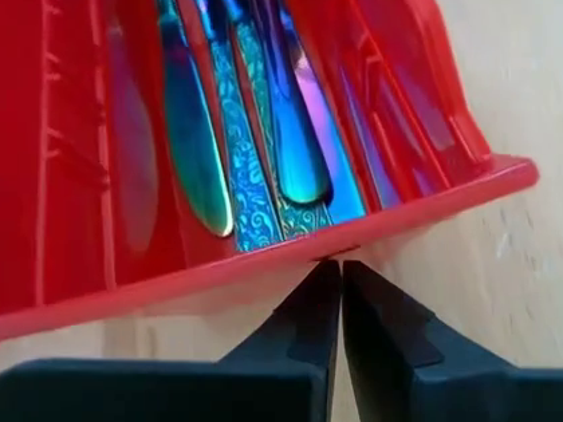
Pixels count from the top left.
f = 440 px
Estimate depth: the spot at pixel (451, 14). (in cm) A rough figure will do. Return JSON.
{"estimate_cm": 19}

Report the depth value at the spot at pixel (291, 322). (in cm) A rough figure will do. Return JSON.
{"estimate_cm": 7}

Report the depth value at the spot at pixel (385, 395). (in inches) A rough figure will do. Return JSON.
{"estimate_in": 3}

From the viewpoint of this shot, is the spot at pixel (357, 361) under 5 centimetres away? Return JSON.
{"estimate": false}

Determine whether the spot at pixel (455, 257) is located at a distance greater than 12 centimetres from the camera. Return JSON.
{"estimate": true}

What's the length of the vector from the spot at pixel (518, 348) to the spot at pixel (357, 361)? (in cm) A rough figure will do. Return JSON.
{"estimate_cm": 9}

